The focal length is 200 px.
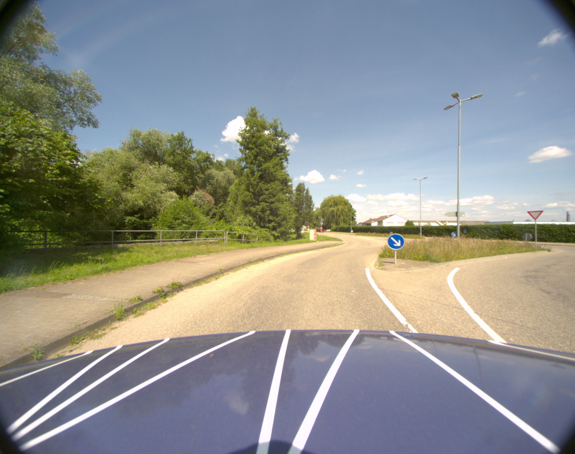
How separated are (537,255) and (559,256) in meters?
1.43

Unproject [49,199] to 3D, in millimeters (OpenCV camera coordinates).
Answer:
(-8208, -1006, 6935)

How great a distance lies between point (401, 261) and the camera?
374 inches

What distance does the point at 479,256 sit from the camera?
10.4m

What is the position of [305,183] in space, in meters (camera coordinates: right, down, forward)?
(3.09, -8.18, 36.26)

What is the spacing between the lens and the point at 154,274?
653 cm

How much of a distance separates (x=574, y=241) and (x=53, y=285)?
46.2m

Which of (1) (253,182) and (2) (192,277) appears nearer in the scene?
(2) (192,277)

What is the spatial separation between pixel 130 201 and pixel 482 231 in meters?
51.1

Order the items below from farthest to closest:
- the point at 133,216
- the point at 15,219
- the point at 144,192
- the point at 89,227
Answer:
the point at 133,216 → the point at 144,192 → the point at 89,227 → the point at 15,219

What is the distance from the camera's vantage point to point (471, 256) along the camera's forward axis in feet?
33.5

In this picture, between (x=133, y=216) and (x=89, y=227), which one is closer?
(x=89, y=227)

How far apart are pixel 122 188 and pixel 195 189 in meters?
9.67

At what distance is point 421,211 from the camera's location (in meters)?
34.0

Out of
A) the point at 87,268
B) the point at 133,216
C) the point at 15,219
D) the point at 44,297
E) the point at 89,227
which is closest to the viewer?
the point at 44,297

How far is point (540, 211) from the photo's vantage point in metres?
15.7

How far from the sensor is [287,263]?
9.84 meters

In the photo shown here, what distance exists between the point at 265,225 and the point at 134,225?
1744cm

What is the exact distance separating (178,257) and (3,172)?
17.5ft

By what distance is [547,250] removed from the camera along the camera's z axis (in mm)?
14766

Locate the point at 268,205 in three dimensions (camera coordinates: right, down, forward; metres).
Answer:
(-2.14, -2.44, 21.03)

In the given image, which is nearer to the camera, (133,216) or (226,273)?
(226,273)

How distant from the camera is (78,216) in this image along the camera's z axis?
8106 mm
